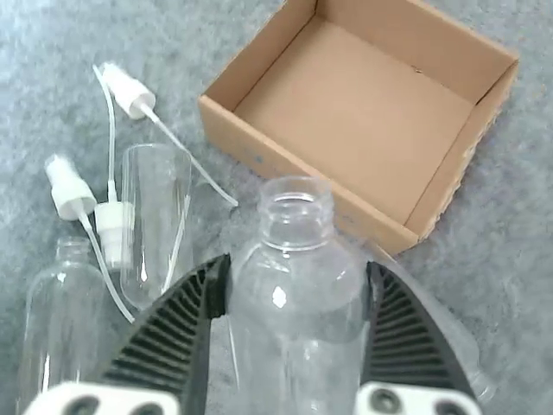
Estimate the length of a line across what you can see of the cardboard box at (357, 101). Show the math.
Actual size ~ 16.5 cm
Opposite edges: (251, 42), (467, 163)
Apparent size = sqrt((467 - 251)**2 + (163 - 42)**2) = 248 px
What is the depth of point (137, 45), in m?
0.331
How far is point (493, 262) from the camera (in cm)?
27.3
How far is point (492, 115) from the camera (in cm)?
25.4
